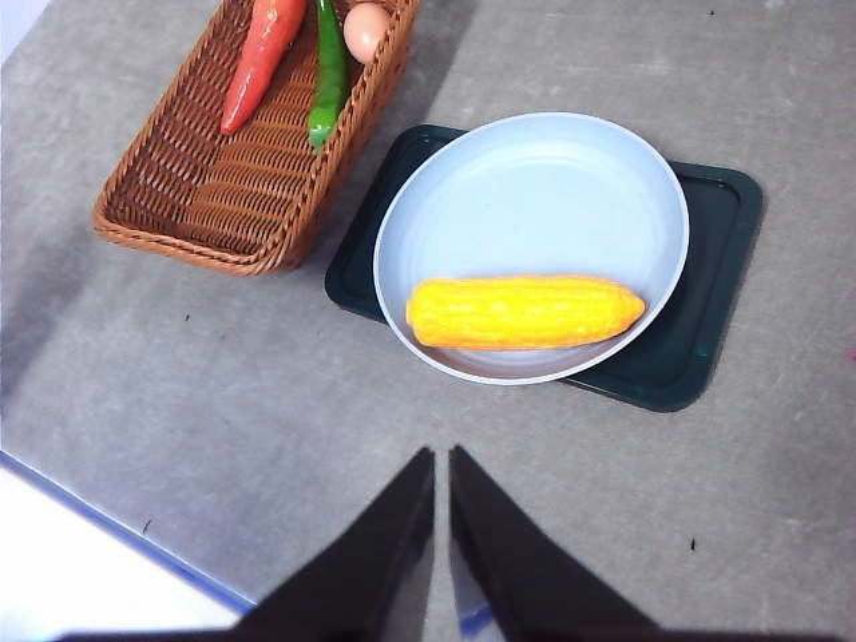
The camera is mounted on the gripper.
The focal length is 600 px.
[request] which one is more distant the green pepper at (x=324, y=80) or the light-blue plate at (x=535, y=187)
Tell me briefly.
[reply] Farther: the green pepper
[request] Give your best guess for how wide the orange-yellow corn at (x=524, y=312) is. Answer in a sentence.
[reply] I'd put it at 43 mm.
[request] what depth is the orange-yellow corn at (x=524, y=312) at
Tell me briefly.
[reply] 341 mm.
